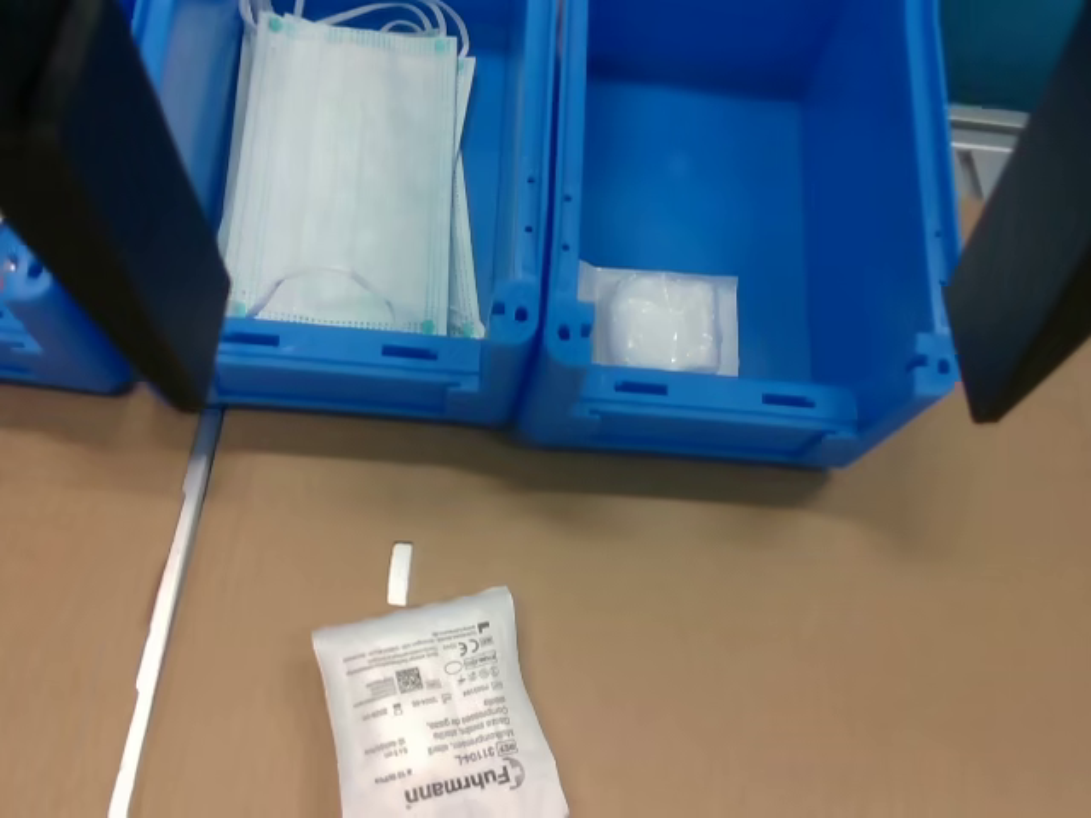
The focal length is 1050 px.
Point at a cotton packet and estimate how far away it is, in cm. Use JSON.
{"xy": [438, 704], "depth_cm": 36.7}
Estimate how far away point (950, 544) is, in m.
0.465
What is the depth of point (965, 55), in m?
0.696
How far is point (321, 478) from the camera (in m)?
0.439
